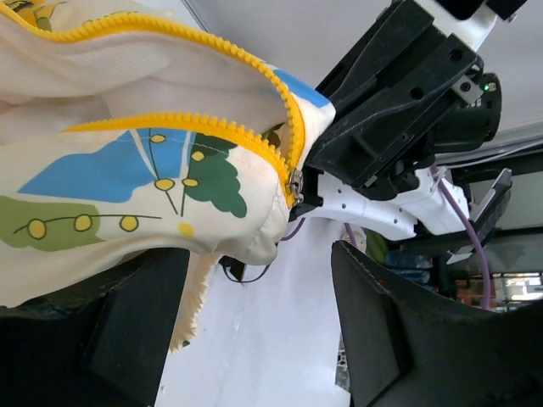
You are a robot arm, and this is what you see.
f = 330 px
[request] A robot computes the horizontal offset from the small metal zipper slider at [297, 177] to the yellow zipper teeth at [115, 23] in image pixels, with x increasing rightward. Is that offset negative or positive?
[reply] negative
[request] Cropping slivers off the image's lower edge, which object is lost sooner, the small metal zipper slider at [297, 177] or the yellow zipper teeth at [115, 23]?
[reply] the small metal zipper slider
[request] For the longest reach from an image edge to the yellow zipper teeth at [115, 23], should the arm enter from the left or right edge?
[reply] right
